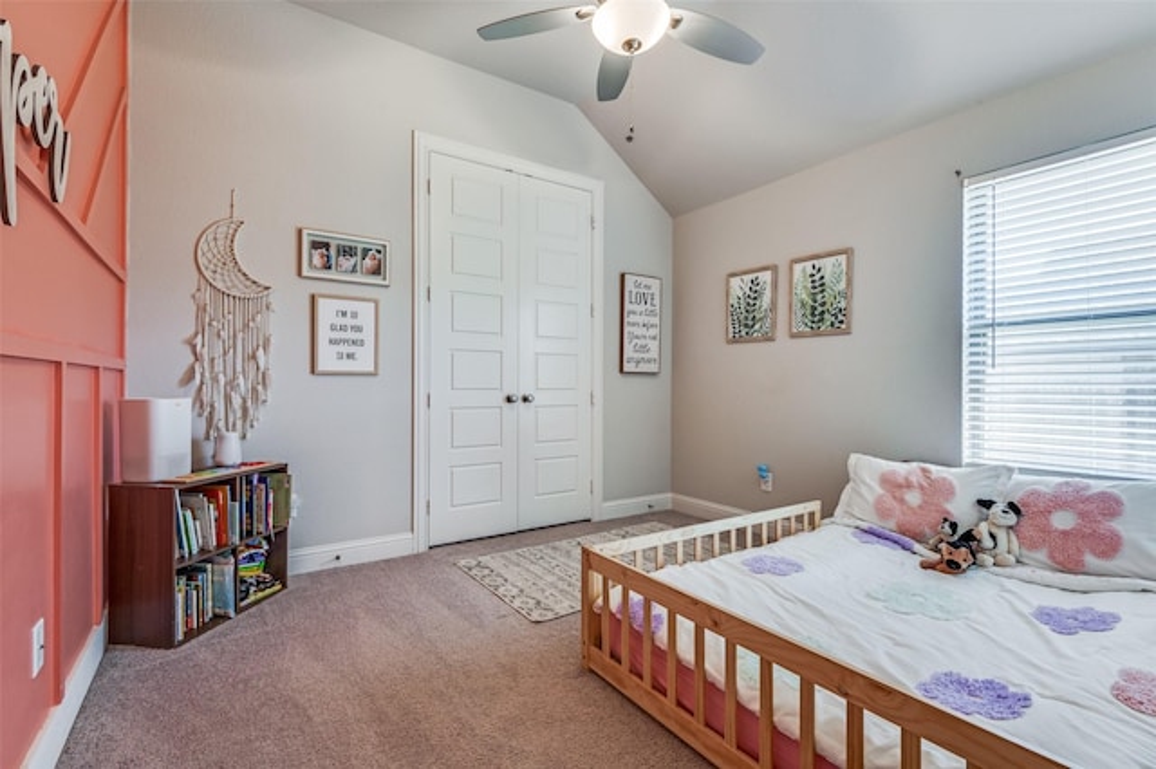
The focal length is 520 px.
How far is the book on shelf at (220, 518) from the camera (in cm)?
227.1
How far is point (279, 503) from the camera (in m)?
2.564
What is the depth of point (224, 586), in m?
2.277
